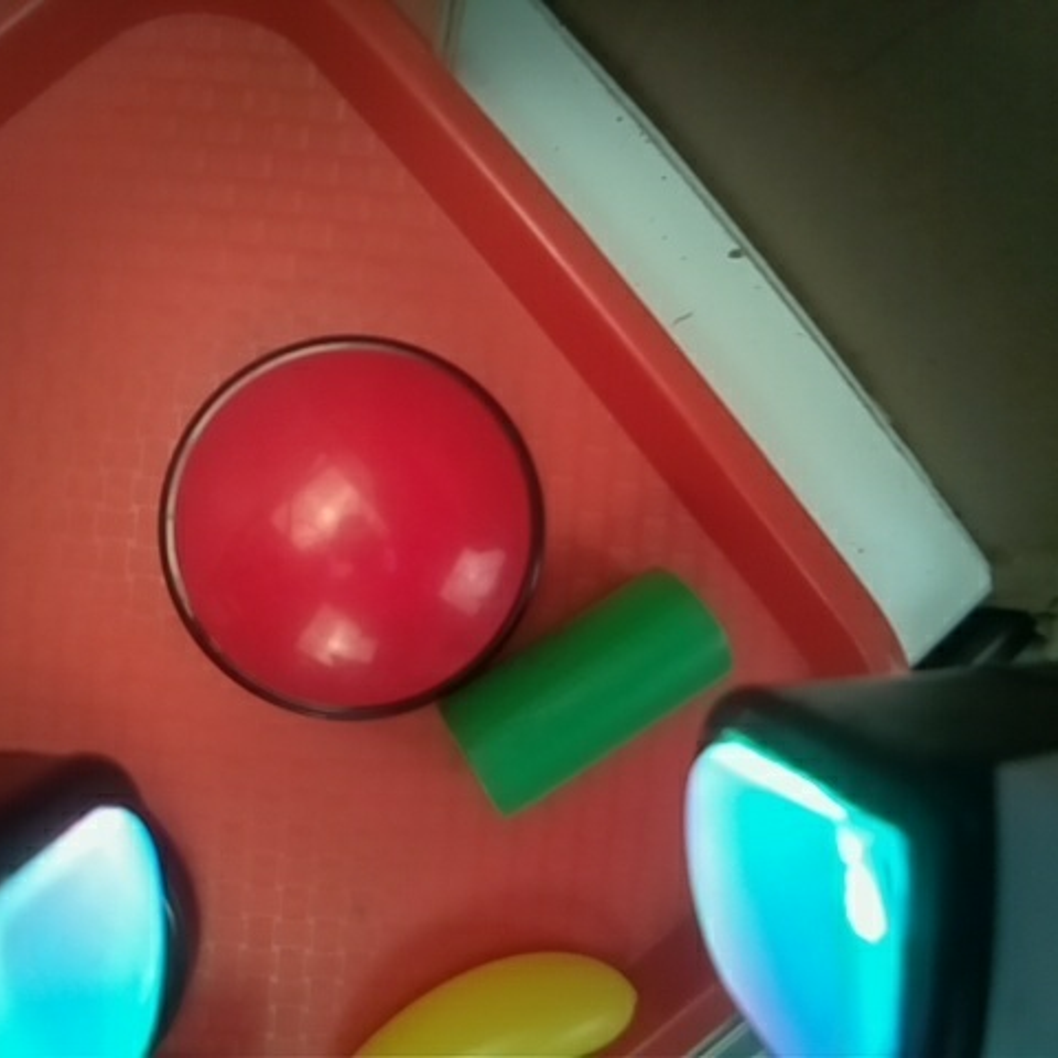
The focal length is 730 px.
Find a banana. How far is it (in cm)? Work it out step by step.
Position in the image: (503, 1010)
Edge pixels: (406, 1005), (635, 1005)
Size in pixels = 635 − 406 = 229 px
Actual size ≈ 5.7 cm
Distance from the camera = focal length × actual size ÷ size in pixels = 730 × 5.7 ÷ 229 = 18.2 cm
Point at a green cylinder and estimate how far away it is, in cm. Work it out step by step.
Position in the image: (583, 686)
Edge pixels: (470, 764), (710, 612)
Size in pixels = √((710 − 470)² + (764 − 612)²) = 284 px
Actual size ≈ 6.3 cm
Distance from the camera = focal length × actual size ÷ size in pixels = 730 × 6.3 ÷ 284 = 16.2 cm
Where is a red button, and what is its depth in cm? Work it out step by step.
Position in the image: (351, 525)
Edge pixels: (164, 526), (541, 526)
Size in pixels = 541 − 164 = 377 px
Actual size ≈ 7.8 cm
Distance from the camera = focal length × actual size ÷ size in pixels = 730 × 7.8 ÷ 377 = 15.1 cm
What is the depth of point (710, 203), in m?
0.190
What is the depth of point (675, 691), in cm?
16.3
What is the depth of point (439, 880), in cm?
18.5
